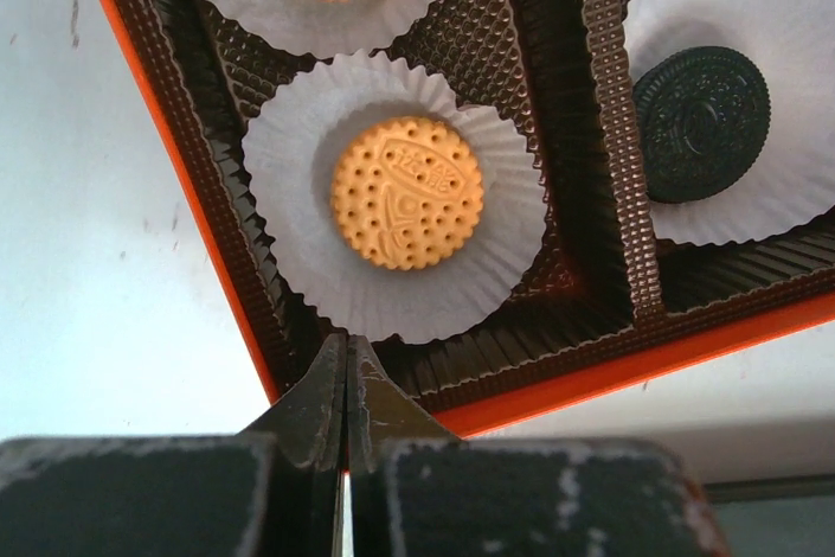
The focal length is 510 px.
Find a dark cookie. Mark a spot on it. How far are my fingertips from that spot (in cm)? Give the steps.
Where the fingertips would meet: at (347, 347), depth ≈ 14.9 cm
Dark cookie: at (701, 122), depth ≈ 15.6 cm
Ahead = object depth - fingertip depth = 15.6 - 14.9 = 0.7 cm
Right of the fingertips ≈ 10.9 cm
Down from the fingertips ≈ -6.8 cm
Total distance = √(ahead² + right² + down²) = √(0.7² + 10.9² + (-6.8)²) = 12.9 cm
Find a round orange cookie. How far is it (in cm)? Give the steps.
Location: (405, 193)
Edges: (382, 121), (431, 266)
Size in pixels = √((431 - 382)² + (266 - 121)²) = 153 px
True size ≈ 4.5 cm
Depth = focal length · true size / size in pixels = 510 · 4.5 / 153 = 15.0 cm
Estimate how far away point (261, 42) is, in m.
0.146
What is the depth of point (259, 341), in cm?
14.5
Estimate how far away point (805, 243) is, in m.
0.156
